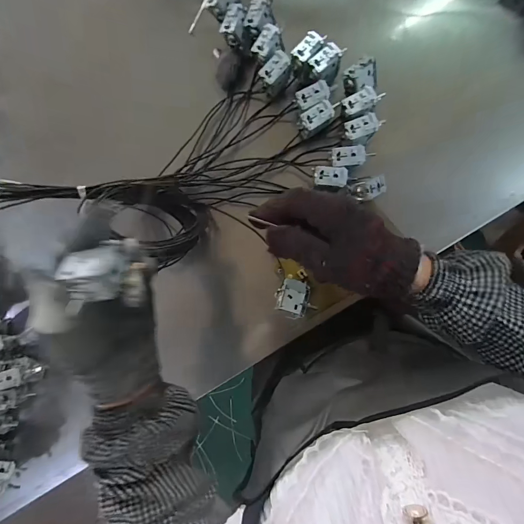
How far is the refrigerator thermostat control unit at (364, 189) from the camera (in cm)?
41.0
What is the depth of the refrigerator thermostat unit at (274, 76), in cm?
42.5
